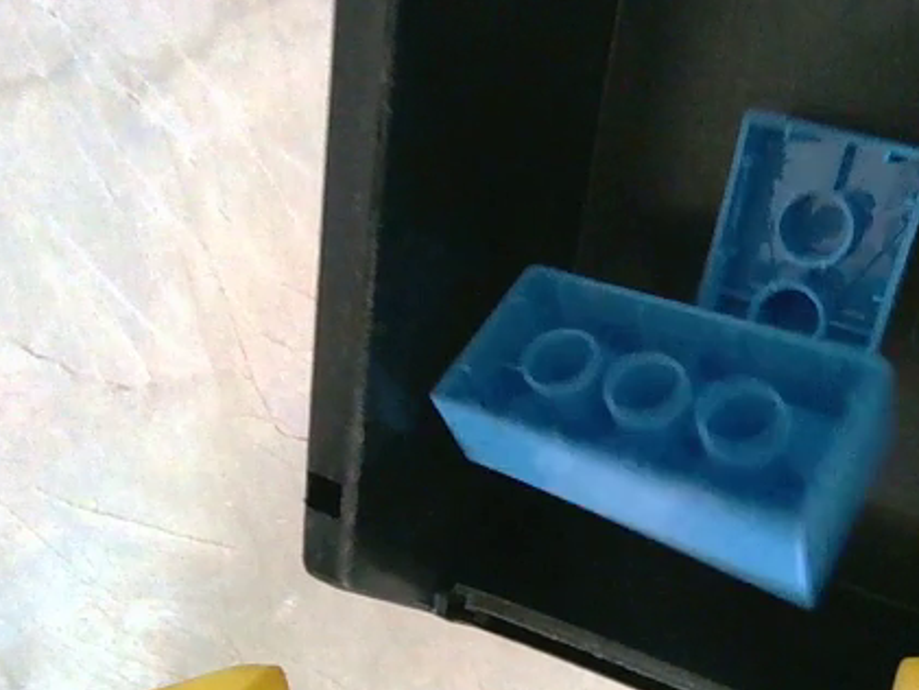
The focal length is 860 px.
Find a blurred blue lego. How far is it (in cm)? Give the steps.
Position in the image: (662, 431)
Opposite edges: (616, 520), (709, 311)
Span in the image = √((709 − 616)² + (520 − 311)²) = 229 px
Real span ≈ 3.5 cm
Depth = focal length × real span ÷ span in the image = 860 × 3.5 ÷ 229 = 13.1 cm
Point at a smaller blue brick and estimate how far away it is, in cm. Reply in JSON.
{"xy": [815, 230], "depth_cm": 14.5}
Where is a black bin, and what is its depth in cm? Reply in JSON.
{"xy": [378, 186], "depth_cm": 11.5}
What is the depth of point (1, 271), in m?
0.268
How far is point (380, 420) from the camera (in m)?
0.133
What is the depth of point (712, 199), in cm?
17.3
